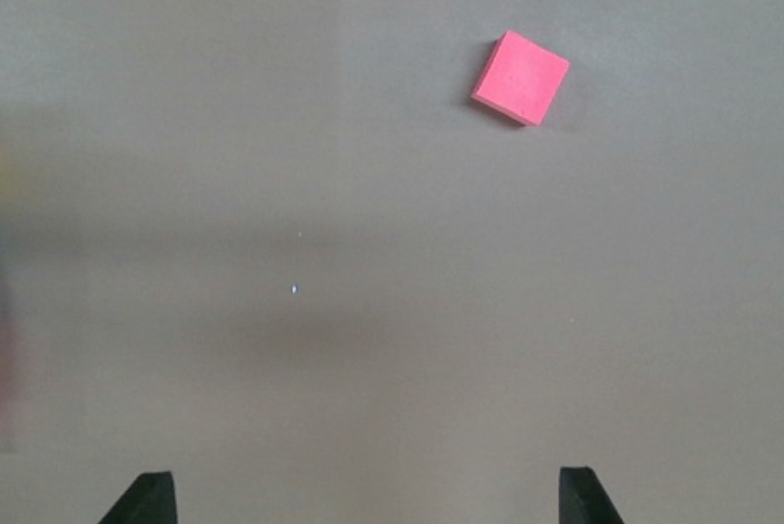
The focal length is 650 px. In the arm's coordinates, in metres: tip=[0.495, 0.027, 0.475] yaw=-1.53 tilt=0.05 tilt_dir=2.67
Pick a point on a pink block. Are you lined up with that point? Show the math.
Pink block: pixel (520, 80)
Spot straight below the gripper: (407, 225)
Error right in the picture ~ 0.098 m
Error up in the picture ~ 0.131 m
Picture right, in the arm's axes = (cos(yaw), sin(yaw)) = (cos(-1.53), sin(-1.53)) = (0.041, -0.999)
Picture up, in the arm's axes = (-sin(yaw), cos(yaw)) = (0.999, 0.041)
Move = error right * picture right + error up * picture up = 0.098 * (0.041, -0.999) + 0.131 * (0.999, 0.041) = (0.135, -0.093) m
Target = tip + move = (0.495, 0.027) + (0.135, -0.093) = (0.630, -0.066) m
Length of the move = sqrt(0.135**2 + (-0.093)**2) = 0.164 m
Lined up (within 0.02 m)? 0.164 >= 0.02, so no
